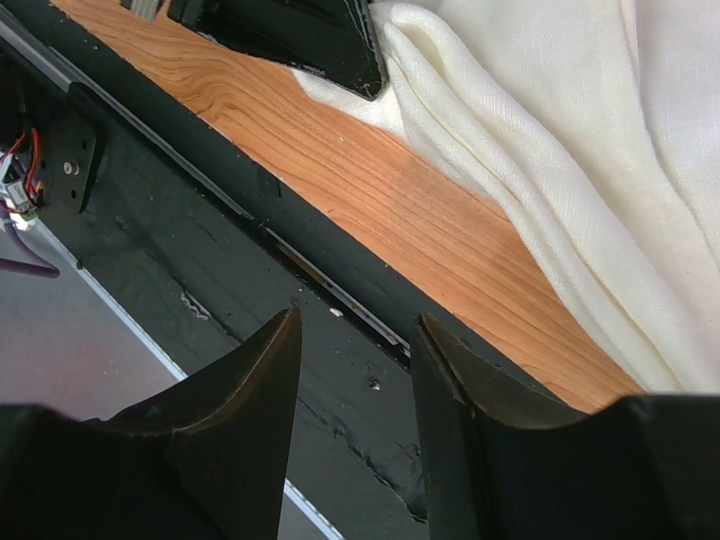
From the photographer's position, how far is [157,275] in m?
0.324

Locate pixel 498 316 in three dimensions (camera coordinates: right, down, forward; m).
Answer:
(0.063, 0.021, 0.219)

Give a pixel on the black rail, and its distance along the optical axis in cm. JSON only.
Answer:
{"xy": [220, 259], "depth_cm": 29.6}

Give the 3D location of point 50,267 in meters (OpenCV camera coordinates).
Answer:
(-0.253, -0.002, 0.390)

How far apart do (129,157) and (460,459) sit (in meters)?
0.318

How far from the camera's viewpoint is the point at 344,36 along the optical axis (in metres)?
0.188

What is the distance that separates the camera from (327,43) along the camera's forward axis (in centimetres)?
19.1

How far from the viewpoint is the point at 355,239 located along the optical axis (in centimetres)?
26.9

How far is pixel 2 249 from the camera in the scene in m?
0.422

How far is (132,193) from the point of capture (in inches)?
12.80

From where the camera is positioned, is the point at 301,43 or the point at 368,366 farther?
the point at 368,366

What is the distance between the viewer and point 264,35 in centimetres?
19.0

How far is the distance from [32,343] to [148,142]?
248mm

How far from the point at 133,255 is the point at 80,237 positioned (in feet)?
0.202

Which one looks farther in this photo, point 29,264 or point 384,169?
point 29,264

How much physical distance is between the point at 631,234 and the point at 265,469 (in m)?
0.152

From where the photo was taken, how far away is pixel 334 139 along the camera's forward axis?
0.243m

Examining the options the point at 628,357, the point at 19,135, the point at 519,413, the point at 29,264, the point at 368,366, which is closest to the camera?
the point at 519,413
